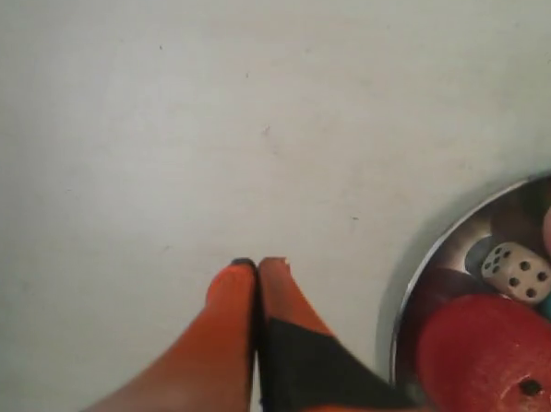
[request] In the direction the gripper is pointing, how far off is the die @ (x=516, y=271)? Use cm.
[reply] Roughly 13.3 centimetres.
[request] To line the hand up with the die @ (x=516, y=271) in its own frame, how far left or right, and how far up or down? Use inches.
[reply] The gripper should go 6.0 inches right and 3.1 inches down.
